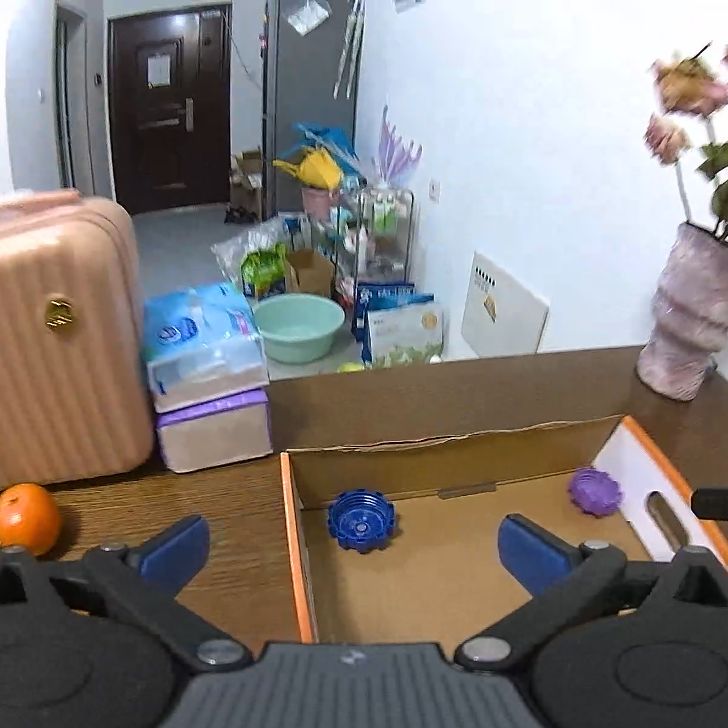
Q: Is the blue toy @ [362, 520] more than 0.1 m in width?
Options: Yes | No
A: No
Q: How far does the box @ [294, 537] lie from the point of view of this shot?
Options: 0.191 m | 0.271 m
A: 0.271 m
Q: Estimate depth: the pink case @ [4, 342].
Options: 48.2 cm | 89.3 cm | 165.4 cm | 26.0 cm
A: 26.0 cm
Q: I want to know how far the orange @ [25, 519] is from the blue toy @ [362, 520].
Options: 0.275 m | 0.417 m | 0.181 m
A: 0.275 m
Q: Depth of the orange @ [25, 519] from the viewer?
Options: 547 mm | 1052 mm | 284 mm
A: 284 mm
